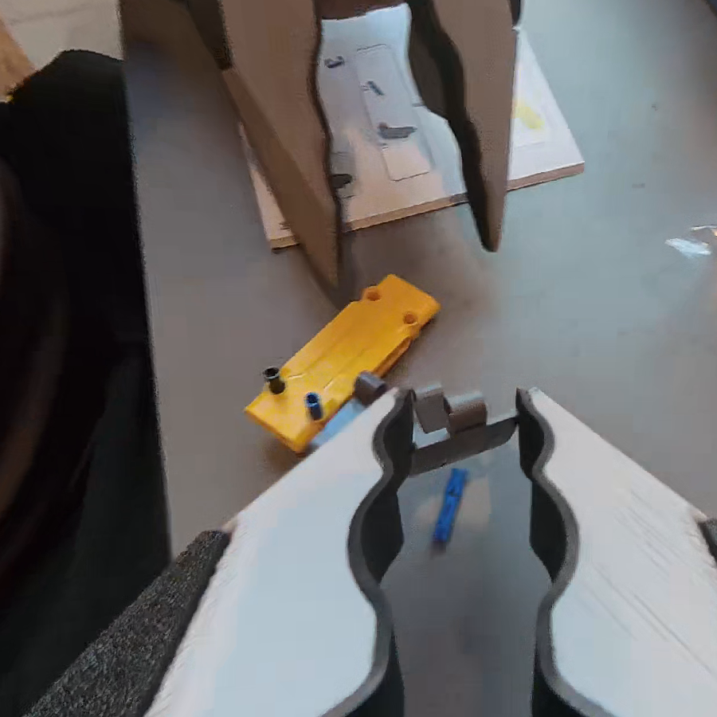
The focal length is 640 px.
[request] How far does point (629, 206) lie from the point of view of this shot?
[reply] 24.5 cm.
[request] I'm trying to tell which is farther from the camera, the yellow block located at (345, 357) or the instruction booklet located at (394, 129).
[reply] The instruction booklet.
[request] Quick one: depth of point (551, 463)?
[reply] 10.4 cm.
